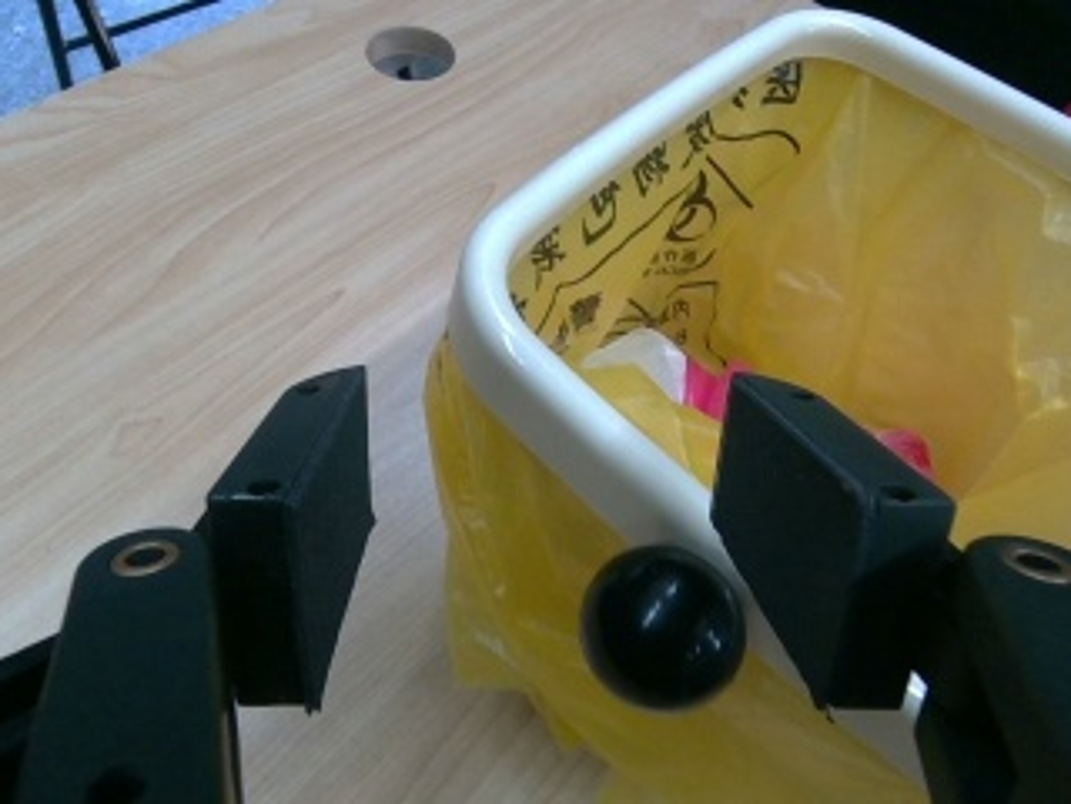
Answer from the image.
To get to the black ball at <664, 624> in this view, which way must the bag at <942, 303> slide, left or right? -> left
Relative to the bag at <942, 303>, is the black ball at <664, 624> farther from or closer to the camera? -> closer
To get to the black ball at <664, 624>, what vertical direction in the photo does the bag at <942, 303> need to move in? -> down
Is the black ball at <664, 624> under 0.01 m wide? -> no
